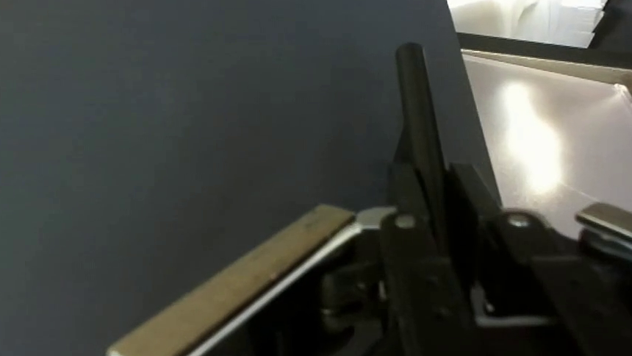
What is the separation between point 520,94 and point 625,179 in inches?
2.93

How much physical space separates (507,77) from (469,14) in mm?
288

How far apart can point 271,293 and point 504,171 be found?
0.218m

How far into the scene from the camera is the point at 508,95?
31.4cm

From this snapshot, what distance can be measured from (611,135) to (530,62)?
64mm

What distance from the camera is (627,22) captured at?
595 millimetres

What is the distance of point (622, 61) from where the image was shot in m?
0.330

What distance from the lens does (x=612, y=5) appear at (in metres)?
0.619

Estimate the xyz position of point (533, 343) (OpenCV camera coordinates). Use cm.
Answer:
(3.6, 2.7, 8.9)

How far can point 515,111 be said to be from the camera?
0.309 m

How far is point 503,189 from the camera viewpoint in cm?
28.2

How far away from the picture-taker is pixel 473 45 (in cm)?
32.5

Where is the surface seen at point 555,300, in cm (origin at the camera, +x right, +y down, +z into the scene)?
(4.0, 2.1, 9.0)

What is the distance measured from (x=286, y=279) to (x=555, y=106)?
0.263 metres

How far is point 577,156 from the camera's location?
11.72 inches

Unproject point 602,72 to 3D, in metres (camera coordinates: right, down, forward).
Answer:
(0.179, -0.066, 0.325)

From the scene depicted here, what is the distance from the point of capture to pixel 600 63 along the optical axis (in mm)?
326
